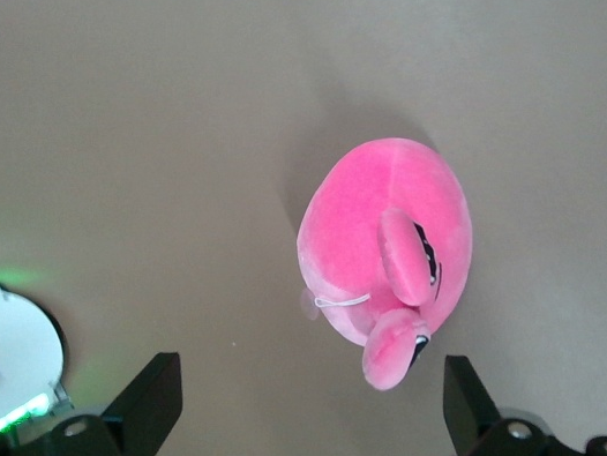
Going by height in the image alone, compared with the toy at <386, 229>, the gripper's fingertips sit lower.
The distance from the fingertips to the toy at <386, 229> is 128 mm.
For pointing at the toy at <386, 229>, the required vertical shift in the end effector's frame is up.
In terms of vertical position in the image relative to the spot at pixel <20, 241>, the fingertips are further down.
